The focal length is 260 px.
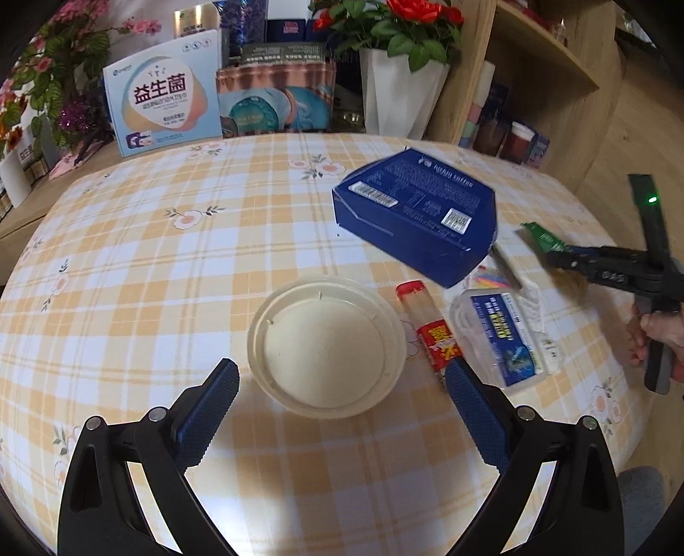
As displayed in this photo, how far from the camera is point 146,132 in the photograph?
0.371 metres

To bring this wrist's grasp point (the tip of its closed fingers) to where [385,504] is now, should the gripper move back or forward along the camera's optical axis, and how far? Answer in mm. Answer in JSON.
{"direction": "back", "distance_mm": 28}

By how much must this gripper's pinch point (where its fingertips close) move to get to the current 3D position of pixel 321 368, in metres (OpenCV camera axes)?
(-0.011, 0.015, 0.021)

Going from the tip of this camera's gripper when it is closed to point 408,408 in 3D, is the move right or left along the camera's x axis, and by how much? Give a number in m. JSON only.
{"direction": "right", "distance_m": 0.040}

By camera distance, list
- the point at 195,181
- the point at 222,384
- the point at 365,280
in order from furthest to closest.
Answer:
the point at 195,181 → the point at 365,280 → the point at 222,384

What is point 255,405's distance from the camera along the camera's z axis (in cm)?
13.2

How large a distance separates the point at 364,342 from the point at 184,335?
12.1 cm

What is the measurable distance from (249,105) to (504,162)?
0.531 metres

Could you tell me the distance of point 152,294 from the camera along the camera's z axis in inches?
6.57

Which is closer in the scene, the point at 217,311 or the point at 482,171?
the point at 217,311

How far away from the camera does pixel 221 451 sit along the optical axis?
0.366 ft

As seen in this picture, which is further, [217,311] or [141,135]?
[141,135]

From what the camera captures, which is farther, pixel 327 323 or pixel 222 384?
pixel 327 323

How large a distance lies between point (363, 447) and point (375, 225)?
0.515 feet

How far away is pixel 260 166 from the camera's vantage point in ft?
0.971

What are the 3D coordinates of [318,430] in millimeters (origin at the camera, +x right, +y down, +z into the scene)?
(-12, 80, 128)

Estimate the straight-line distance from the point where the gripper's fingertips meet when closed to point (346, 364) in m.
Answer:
0.028

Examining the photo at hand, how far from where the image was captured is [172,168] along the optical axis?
0.288 metres

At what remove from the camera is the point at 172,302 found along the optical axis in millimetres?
165

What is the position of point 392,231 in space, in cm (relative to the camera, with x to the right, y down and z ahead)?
(4.0, -4.1, 19.7)

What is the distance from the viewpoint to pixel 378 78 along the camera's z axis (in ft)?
1.171

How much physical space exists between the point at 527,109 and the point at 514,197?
1.895 ft

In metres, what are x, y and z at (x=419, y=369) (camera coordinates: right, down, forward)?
(0.050, 0.054, 0.156)

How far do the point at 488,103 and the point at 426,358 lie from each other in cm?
85.3

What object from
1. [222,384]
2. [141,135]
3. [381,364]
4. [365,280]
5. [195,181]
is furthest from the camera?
[141,135]

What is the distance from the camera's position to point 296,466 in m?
0.113

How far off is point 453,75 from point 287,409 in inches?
22.97
